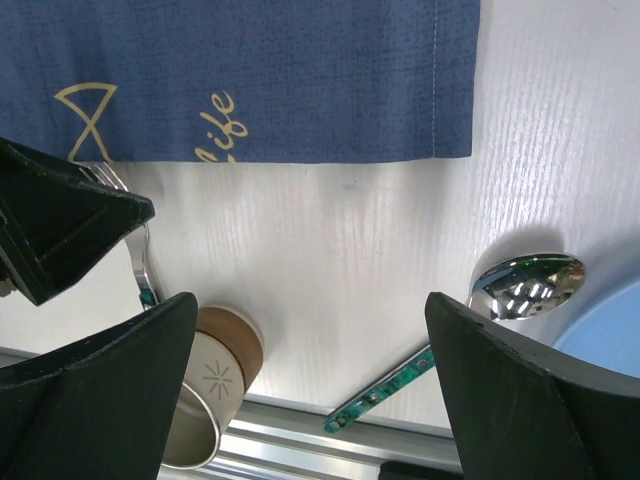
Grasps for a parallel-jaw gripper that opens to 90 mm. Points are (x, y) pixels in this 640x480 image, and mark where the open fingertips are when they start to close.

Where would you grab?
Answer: [[356, 375], [392, 406]]

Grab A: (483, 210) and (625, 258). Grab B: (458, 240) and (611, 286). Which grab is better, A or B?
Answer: B

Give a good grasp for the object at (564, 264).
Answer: [[458, 265], [590, 282]]

